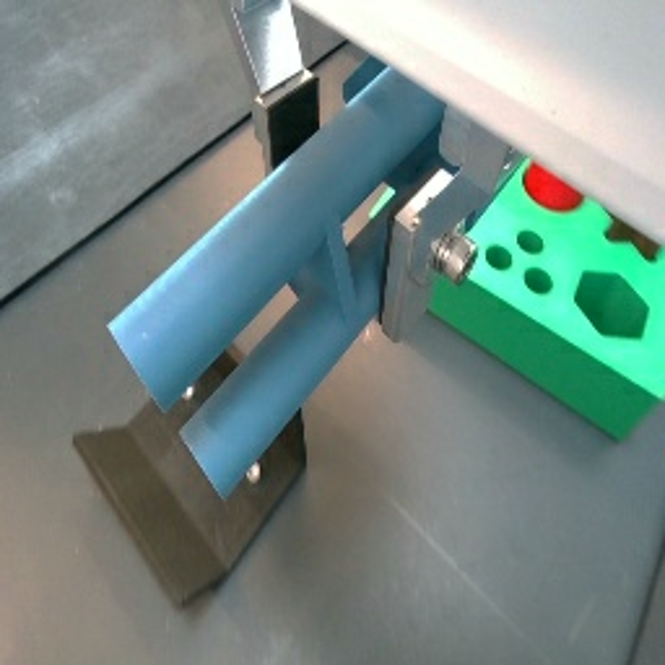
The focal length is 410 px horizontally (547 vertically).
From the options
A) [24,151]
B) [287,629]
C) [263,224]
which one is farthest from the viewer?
[24,151]

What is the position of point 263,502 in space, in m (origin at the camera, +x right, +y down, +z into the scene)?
(-0.042, 0.089, 0.281)

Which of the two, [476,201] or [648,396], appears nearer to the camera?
[476,201]

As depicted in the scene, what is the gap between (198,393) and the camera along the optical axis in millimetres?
320

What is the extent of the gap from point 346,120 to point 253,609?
23.3 cm

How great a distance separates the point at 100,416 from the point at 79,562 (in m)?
0.08

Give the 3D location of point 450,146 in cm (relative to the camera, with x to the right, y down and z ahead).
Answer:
(3.5, -3.9, 11.2)

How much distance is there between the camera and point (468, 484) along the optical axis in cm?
29.1

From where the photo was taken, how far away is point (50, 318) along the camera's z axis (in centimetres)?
36.6

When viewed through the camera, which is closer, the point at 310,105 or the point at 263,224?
the point at 263,224

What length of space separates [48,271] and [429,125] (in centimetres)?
40.1

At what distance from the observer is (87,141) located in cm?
40.6

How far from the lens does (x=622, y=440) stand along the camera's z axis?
30.3 cm

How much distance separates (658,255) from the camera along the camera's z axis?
1.044ft

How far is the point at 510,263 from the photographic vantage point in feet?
1.07

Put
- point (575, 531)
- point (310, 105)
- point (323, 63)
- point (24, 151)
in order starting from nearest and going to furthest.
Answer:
1. point (310, 105)
2. point (575, 531)
3. point (24, 151)
4. point (323, 63)

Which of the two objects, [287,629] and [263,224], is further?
[287,629]

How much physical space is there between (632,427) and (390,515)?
0.18 meters

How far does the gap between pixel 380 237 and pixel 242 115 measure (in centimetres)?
41.5

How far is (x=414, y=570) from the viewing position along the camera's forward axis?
0.27 m

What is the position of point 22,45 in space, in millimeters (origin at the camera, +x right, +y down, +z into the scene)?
(-289, -206, 385)

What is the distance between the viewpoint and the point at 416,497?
28.7cm

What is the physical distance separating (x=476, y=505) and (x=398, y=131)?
0.23m
